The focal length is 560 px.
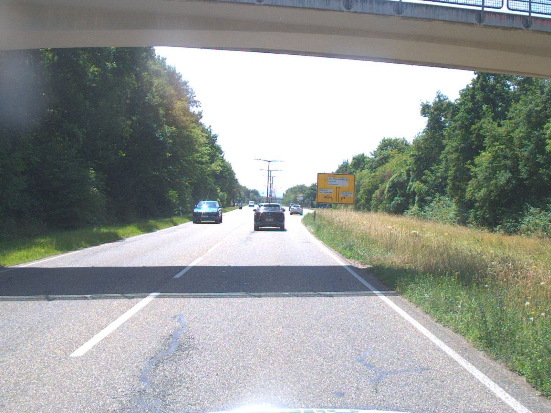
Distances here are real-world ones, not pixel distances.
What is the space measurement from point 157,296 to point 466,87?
47.2 metres

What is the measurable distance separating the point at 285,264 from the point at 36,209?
52.3ft

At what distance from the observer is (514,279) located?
8.78m

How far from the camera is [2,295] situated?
9.02 metres

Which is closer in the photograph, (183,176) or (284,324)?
(284,324)

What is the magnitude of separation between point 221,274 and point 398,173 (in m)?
68.5

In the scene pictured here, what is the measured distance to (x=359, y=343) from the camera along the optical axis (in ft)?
20.3

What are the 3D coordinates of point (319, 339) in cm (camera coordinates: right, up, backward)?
(50, -145, -636)

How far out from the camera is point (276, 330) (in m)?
6.67

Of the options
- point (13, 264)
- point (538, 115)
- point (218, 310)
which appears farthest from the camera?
point (538, 115)

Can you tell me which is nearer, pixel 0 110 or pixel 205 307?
pixel 205 307

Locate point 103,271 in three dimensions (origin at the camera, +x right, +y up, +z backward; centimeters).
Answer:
(-382, -137, -1240)

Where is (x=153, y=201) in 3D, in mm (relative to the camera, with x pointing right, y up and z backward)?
(-10987, 437, -50241)

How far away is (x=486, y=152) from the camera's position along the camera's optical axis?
39951 millimetres

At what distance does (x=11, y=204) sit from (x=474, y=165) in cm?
3726

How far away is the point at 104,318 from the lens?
23.7 ft

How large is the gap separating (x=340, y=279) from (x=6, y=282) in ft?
21.0

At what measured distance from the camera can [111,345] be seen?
5863 millimetres

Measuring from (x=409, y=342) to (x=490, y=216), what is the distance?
37370 mm

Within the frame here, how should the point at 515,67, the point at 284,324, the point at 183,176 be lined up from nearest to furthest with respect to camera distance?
1. the point at 284,324
2. the point at 515,67
3. the point at 183,176

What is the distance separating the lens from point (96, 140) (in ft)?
116

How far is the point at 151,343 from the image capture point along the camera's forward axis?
6.12m

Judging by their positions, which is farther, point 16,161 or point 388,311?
point 16,161
